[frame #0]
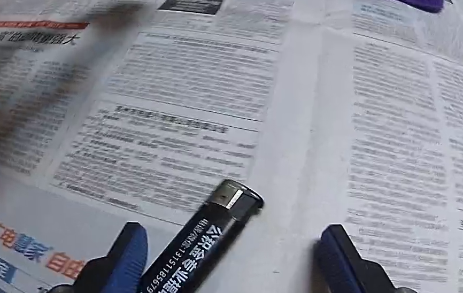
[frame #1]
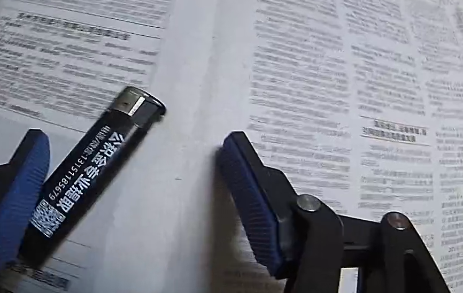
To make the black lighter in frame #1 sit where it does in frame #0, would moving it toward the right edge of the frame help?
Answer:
Yes
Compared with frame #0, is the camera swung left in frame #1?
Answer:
No
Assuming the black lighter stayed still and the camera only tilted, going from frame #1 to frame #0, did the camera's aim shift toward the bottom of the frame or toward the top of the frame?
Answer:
Toward the top of the frame
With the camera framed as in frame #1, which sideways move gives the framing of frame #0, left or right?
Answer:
Left
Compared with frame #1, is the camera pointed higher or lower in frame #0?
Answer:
Higher
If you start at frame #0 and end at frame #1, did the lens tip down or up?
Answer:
Down
